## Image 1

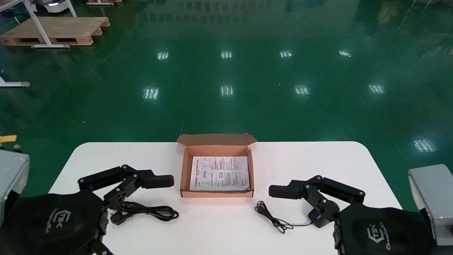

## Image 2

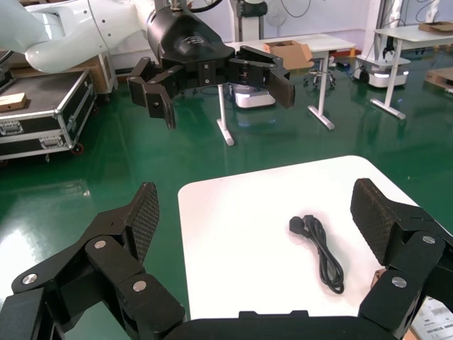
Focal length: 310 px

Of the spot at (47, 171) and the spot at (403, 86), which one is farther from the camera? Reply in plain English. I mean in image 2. I'd go with the spot at (403, 86).
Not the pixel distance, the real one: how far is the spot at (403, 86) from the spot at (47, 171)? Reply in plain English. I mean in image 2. 3.42 m
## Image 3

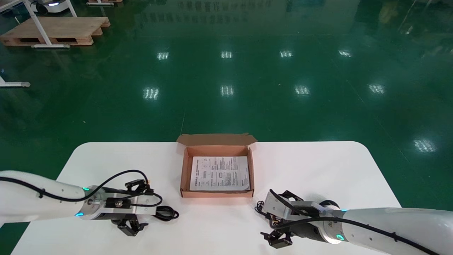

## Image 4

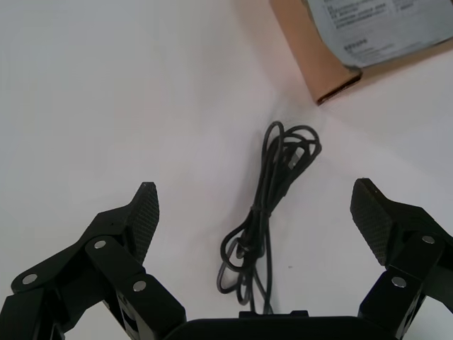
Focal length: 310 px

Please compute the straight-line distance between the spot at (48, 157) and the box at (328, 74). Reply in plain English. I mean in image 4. approx 0.18 m
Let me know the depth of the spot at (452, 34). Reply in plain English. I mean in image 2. Estimated at 2.28 m.
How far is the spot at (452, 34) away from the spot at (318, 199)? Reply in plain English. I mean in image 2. Best guess: 2.39 m.
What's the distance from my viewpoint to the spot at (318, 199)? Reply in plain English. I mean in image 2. The depth is 0.76 m.
